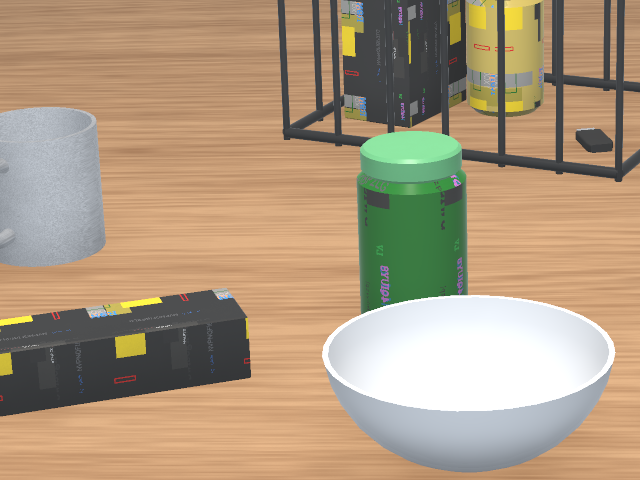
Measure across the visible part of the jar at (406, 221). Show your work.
Real span ~ 6.4 cm
Opposite edges: (358, 223), (466, 220)
Span in the image = sqrt((466 - 358)**2 + (223 - 220)**2) = 108 px
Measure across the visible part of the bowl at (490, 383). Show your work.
Real span ~ 14.0 cm
Opposite edges: (330, 383), (606, 383)
Span in the image = 606 - 330 = 276 px
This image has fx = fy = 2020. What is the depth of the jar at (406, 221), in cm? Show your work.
Depth = focal length * real span / span in the image = 2020 * 6.4 / 108 = 119.7 cm
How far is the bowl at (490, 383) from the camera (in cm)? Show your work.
Depth = focal length * real span / span in the image = 2020 * 14.0 / 276 = 102.5 cm
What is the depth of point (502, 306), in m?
1.119
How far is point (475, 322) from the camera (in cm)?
112.3
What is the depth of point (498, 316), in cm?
112.0
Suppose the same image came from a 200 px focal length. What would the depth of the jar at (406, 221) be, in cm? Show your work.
Depth = focal length * real span / span in the image = 200 * 6.4 / 108 = 11.9 cm
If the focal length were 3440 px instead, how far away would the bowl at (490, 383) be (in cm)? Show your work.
Depth = focal length * real span / span in the image = 3440 * 14.0 / 276 = 174.5 cm
